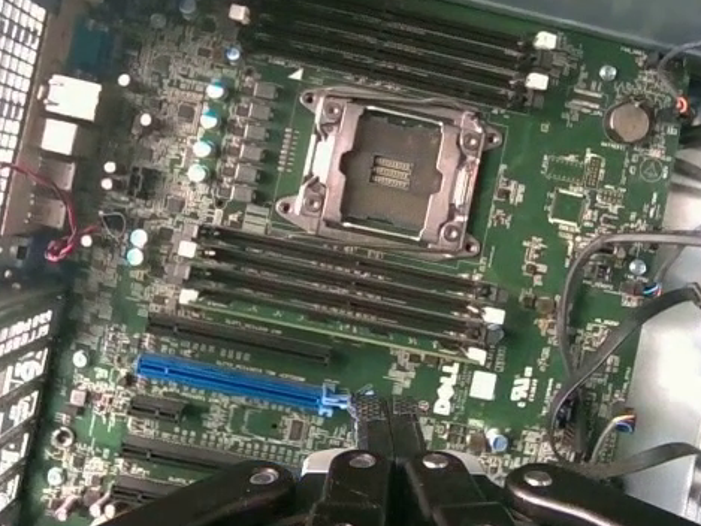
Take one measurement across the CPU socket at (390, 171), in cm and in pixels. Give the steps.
Actual size ≈ 8.6 cm
Opposite edges: (306, 156), (474, 186)
Size in pixels = sqrt((474 - 306)^2 + (186 - 156)^2) = 171 px
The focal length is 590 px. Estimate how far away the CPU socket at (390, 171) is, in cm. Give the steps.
Distance = focal length * actual size / size in pixels = 590 * 8.6 / 171 = 29.7 cm
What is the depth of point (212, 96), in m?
0.291
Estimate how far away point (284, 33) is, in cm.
29.8
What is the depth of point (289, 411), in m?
0.297
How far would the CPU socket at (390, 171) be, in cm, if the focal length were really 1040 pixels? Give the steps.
Distance = focal length * actual size / size in pixels = 1040 * 8.6 / 171 = 52.3 cm
